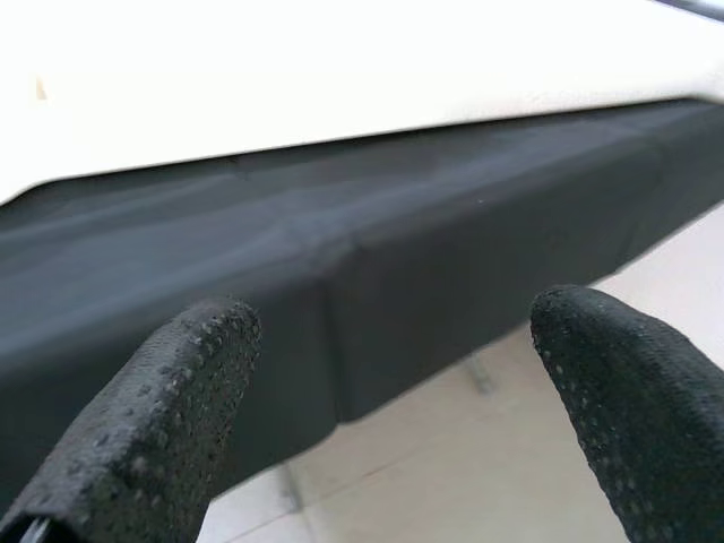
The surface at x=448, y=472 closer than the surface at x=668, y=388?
No
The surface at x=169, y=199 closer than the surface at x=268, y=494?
Yes
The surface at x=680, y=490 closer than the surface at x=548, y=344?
Yes
